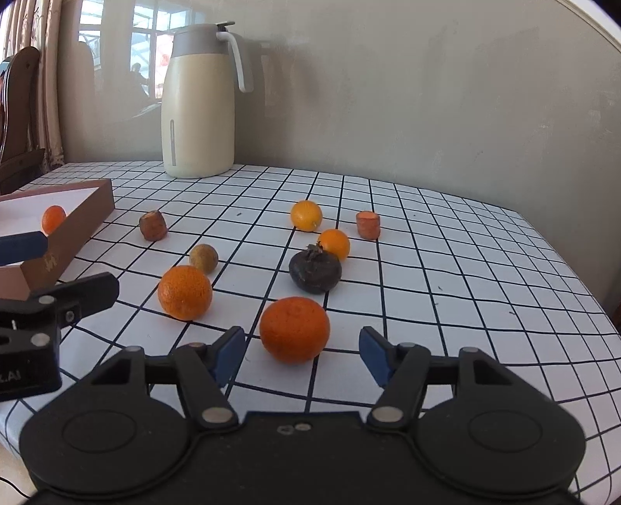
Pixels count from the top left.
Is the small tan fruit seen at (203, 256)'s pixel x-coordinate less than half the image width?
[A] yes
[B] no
A
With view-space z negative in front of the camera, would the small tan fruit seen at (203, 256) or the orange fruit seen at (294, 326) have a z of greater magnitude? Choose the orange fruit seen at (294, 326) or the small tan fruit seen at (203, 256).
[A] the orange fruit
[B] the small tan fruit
B
